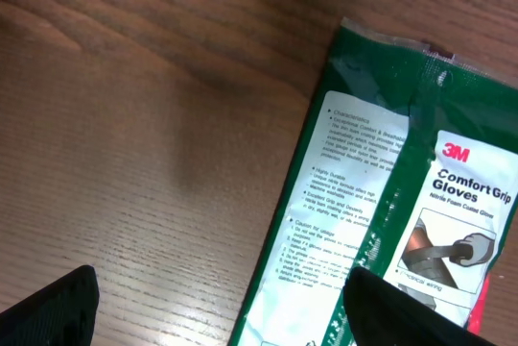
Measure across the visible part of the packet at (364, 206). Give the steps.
Actual size ~ 13.2 cm
Opposite edges: (285, 179), (499, 253)
Size in the image = sqrt((499 - 285)**2 + (253 - 179)**2) = 226 px
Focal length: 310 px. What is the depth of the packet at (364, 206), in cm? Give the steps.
Distance = focal length * actual size / size in the image = 310 * 13.2 / 226 = 18.1 cm
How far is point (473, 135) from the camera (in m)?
0.178
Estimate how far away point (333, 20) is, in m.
0.189
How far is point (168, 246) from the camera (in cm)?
19.7
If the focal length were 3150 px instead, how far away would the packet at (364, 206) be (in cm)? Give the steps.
Distance = focal length * actual size / size in the image = 3150 * 13.2 / 226 = 184.0 cm
